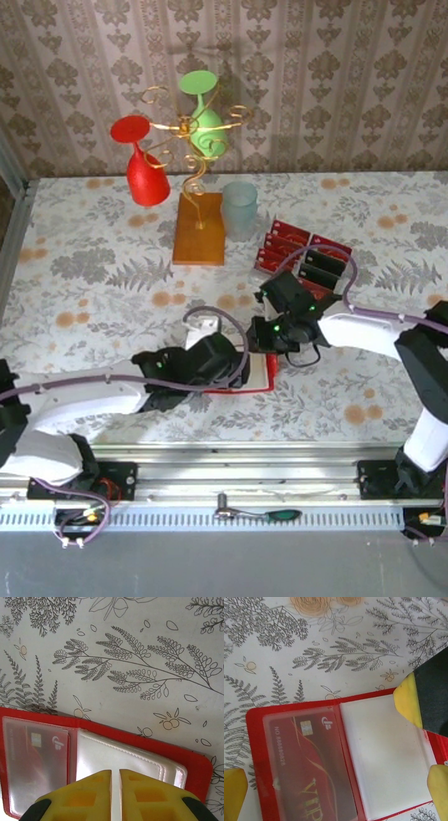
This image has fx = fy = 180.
Question: In this picture, how far from the camera is the red credit card seen at (301,779), in cm?
Answer: 13.5

Question: Is the surface at (360,763) less than 9 cm from the camera?
Answer: no

Question: In terms of distance to the camera, which is greater: the surface at (279,732) or the surface at (441,778)?
Answer: surface at (279,732)

Question: How far does the red credit card seen at (301,779) sit from the surface at (306,776), in cm?
Answer: 0.4

Question: How far is the surface at (394,767) away from the surface at (360,652), in cm?
Answer: 11.2

Question: How far back from the lens is the surface at (394,767), in cm?
Answer: 15.8

